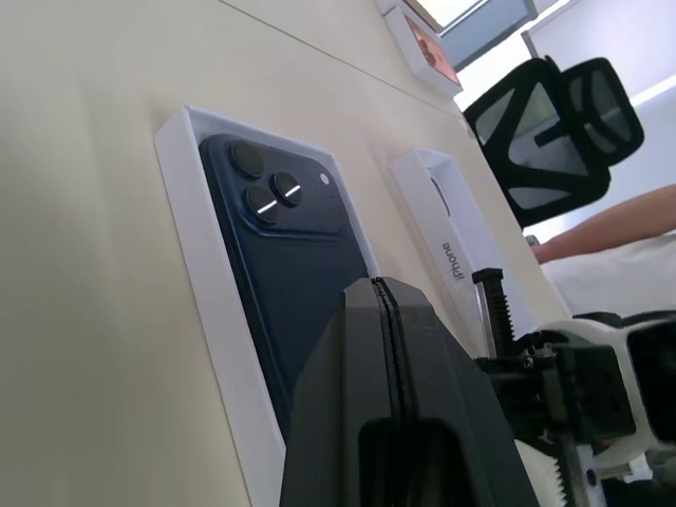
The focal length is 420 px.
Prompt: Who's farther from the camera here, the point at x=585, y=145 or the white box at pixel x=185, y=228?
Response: point at x=585, y=145

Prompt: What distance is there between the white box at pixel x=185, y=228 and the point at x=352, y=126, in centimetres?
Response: 18.7

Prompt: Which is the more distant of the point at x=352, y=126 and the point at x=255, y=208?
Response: point at x=352, y=126

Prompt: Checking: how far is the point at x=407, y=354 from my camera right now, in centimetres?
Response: 6.7

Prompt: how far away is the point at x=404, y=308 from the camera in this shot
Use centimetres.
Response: 7.7

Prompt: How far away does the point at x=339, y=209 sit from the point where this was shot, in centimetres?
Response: 20.2

